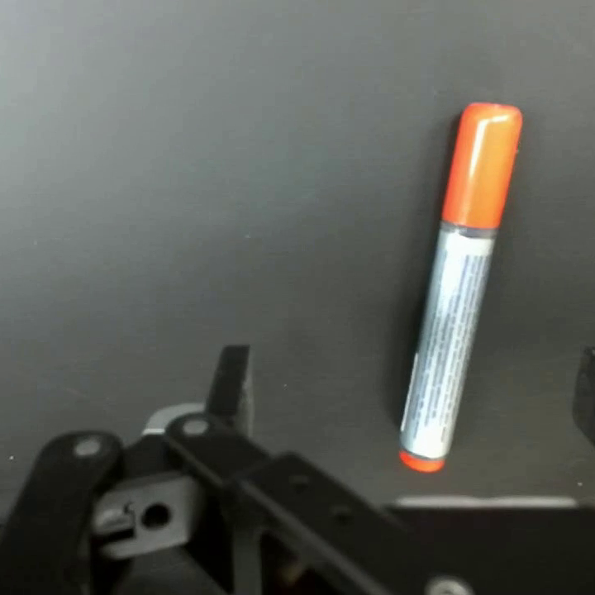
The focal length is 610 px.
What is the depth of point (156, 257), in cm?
21.2
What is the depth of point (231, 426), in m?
0.119
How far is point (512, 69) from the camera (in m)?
0.188
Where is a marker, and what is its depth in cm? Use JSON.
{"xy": [457, 288], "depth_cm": 19.6}
